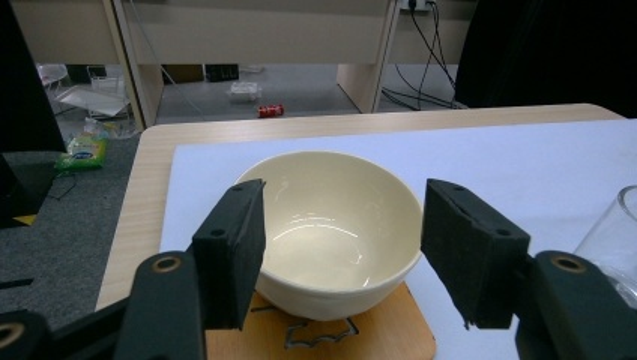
<question>Estimate how far from the lens the wooden coaster at pixel (391, 341) is. In cm, please. Roughly is fine.</question>
<answer>20 centimeters</answer>
<question>Estimate how far from the lens pixel (368, 120) is. In cm, please. Roughly is fine.</question>
<answer>49 centimeters</answer>
<question>Estimate how far from the lens pixel (398, 129) is. In cm, please. Roughly is fine.</question>
<answer>47 centimeters</answer>
<question>Estimate how far from the lens pixel (349, 173) is. In cm, please. Roughly is fine.</question>
<answer>25 centimeters</answer>
<question>Estimate how far from the lens pixel (335, 86) is. In cm, please. Roughly is fine.</question>
<answer>228 centimeters</answer>
<question>Estimate how far from the lens pixel (406, 44) is. In cm, please. Roughly is fine.</question>
<answer>166 centimeters</answer>
<question>Is pixel (44, 51) at less than 90 centimeters from the camera? Write 1 for yes and 0 for no.</question>
<answer>0</answer>
<question>How far from the camera would you say pixel (166, 29) is? In cm, please. Roughly is fine.</question>
<answer>135 centimeters</answer>
